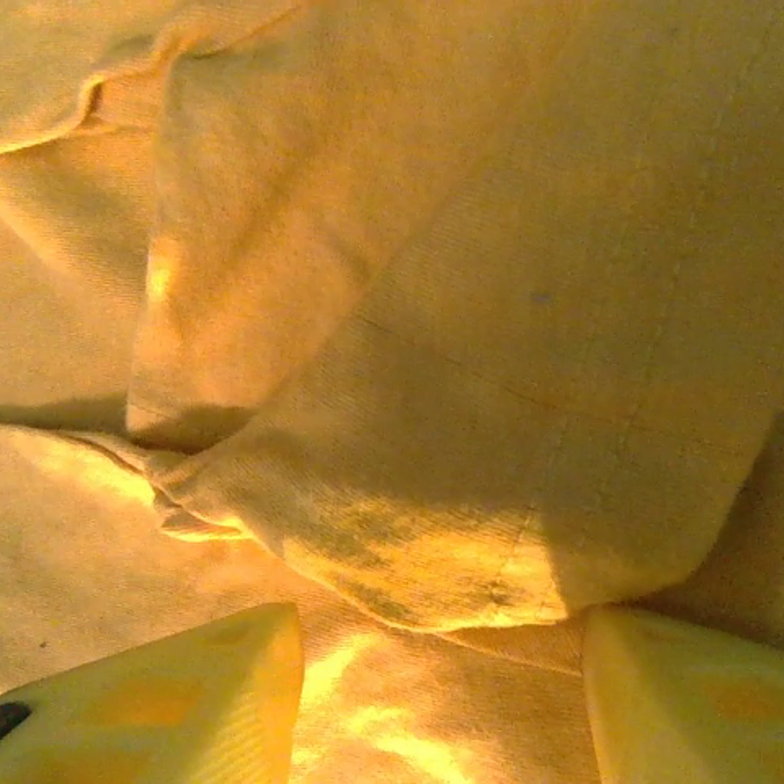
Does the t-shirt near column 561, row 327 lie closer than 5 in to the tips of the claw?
yes
